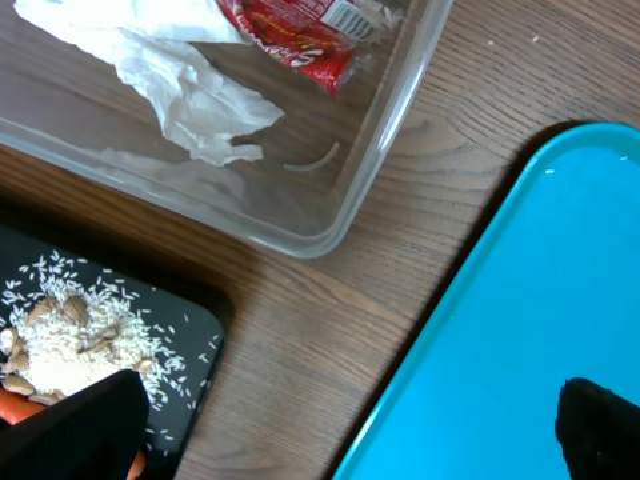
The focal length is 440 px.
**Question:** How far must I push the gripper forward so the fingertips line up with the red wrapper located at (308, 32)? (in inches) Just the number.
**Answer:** 7.0

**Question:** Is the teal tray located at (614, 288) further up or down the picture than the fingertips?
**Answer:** up

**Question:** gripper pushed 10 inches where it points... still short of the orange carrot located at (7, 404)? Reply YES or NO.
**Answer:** NO

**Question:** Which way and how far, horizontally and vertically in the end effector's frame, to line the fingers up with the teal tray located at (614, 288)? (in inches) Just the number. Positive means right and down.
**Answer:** [6.9, 3.3]

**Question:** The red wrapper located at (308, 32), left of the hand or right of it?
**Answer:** left

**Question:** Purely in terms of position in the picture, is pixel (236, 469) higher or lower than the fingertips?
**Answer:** lower

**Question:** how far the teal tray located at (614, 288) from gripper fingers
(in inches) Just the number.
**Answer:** 10.4

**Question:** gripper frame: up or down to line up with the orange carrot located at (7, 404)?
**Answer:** down

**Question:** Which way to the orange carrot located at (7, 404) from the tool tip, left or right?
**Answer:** left

